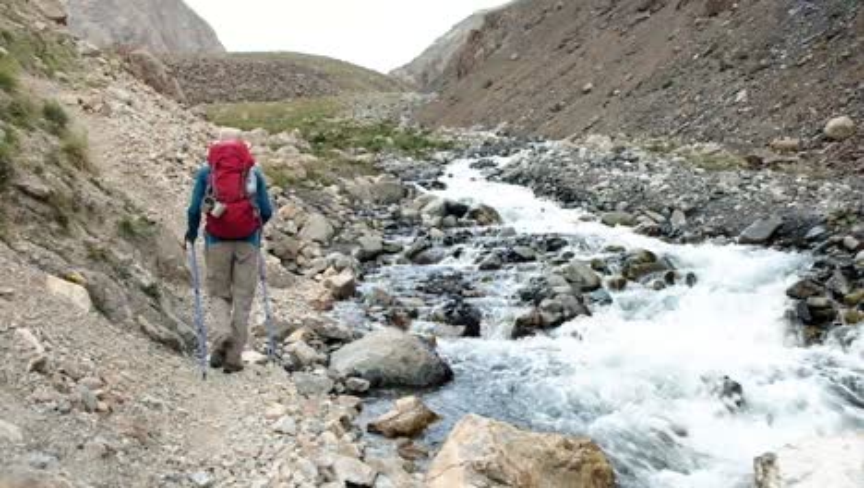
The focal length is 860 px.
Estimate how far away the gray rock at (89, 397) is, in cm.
661.9
